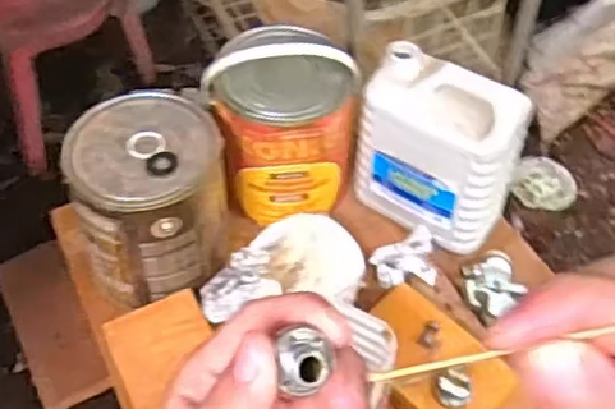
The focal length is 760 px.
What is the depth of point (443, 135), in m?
0.83
